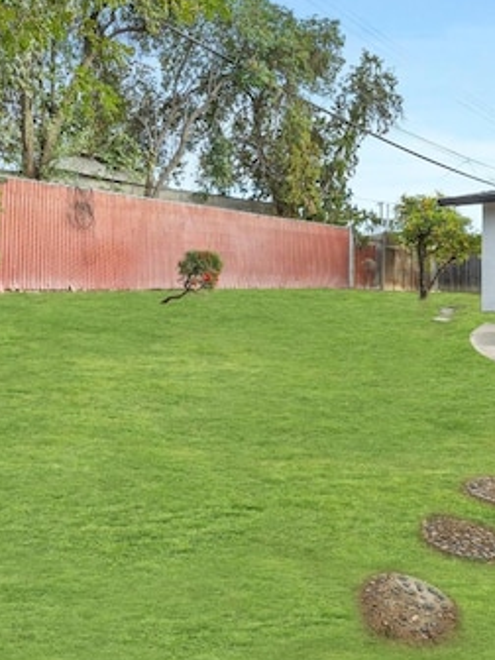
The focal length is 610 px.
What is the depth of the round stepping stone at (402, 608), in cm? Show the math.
Edges: (358, 596), (459, 622)
Real size ≈ 40.8 cm
Apparent size = √((459 − 358)² + (622 − 596)²) = 104 px
Depth = focal length × real size ÷ apparent size = 610 × 40.8 ÷ 104 = 239.3 cm
